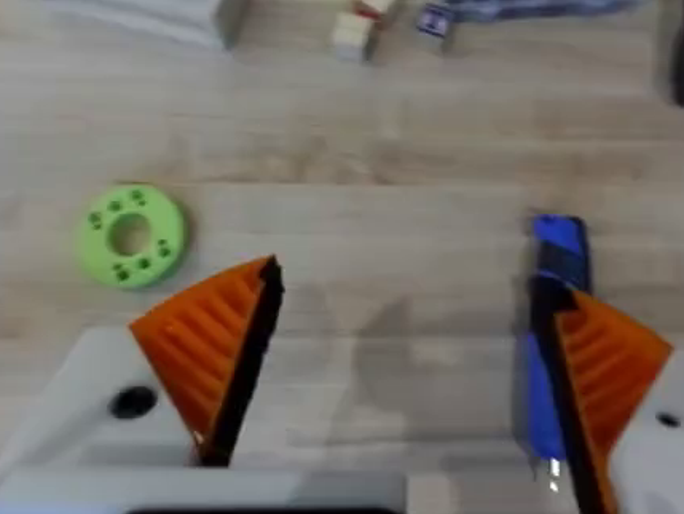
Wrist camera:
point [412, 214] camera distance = 0.518 meters
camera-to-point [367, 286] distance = 0.508 meters
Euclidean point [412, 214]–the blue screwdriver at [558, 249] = 0.130 meters
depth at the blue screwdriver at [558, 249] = 0.471 meters
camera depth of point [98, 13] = 0.565 meters
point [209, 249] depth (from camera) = 0.523 meters
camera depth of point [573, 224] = 0.472 meters
